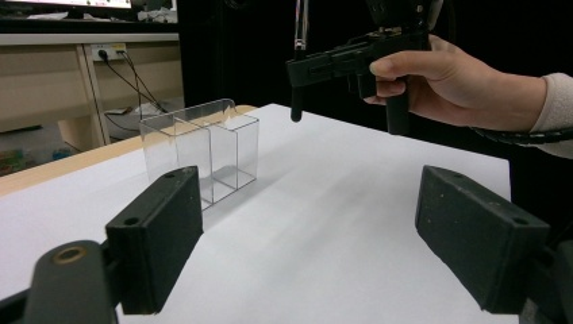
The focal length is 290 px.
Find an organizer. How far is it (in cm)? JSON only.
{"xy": [203, 135], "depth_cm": 29.6}
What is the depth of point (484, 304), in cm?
7.3
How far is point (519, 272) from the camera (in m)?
0.07
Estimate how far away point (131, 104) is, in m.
1.64
